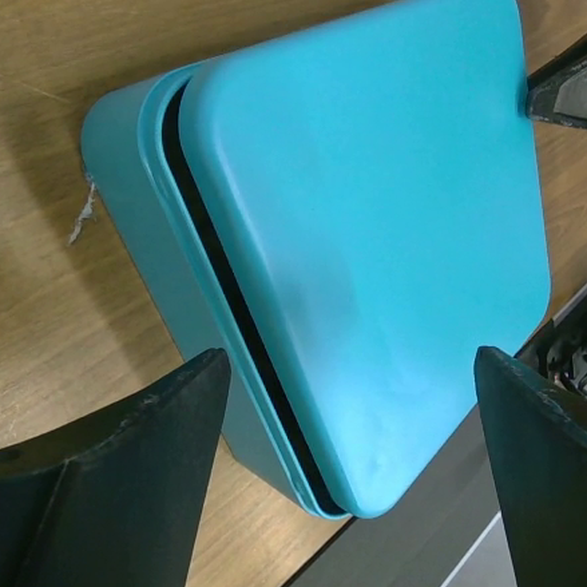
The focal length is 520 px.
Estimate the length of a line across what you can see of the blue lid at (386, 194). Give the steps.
Real size ≈ 17.7 cm
Edge pixels: (333, 21), (457, 425)
Apparent size = √((457 − 333)² + (425 − 21)²) = 423 px
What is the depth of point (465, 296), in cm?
23.9
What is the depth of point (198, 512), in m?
0.12
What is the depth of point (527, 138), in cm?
26.3
